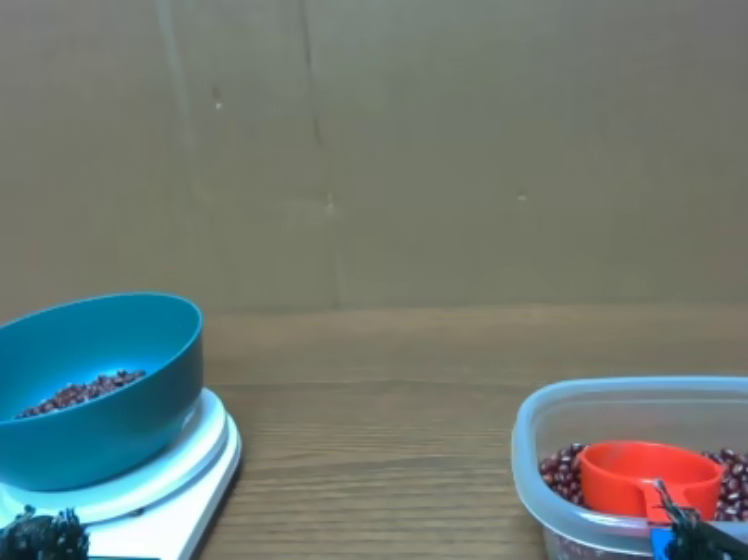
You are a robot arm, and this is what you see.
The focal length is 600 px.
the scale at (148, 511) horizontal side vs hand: left
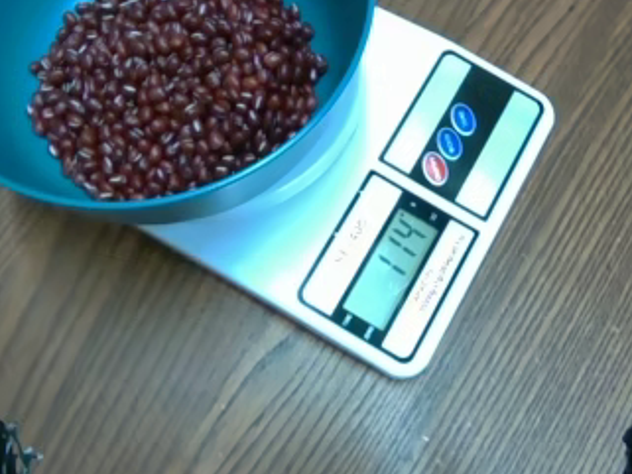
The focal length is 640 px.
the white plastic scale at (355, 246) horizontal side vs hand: right
